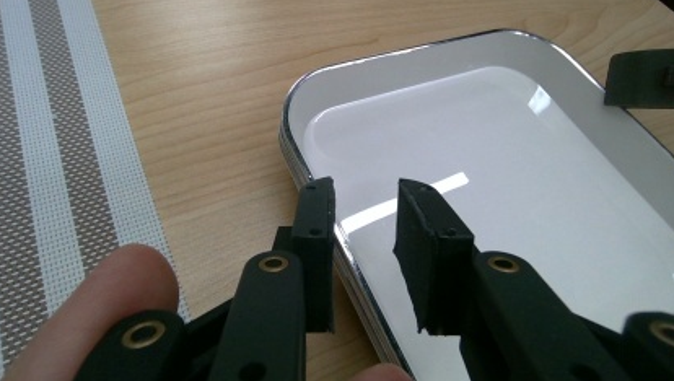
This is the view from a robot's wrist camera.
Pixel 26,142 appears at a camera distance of 132 millimeters.
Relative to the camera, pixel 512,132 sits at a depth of 182 millimeters.
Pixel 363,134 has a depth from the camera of 164 millimeters.
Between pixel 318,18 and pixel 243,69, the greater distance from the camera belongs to pixel 318,18.
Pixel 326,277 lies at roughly 73 millimeters from the camera.
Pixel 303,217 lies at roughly 78 millimeters from the camera.
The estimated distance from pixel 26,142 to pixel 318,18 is 157 millimeters.
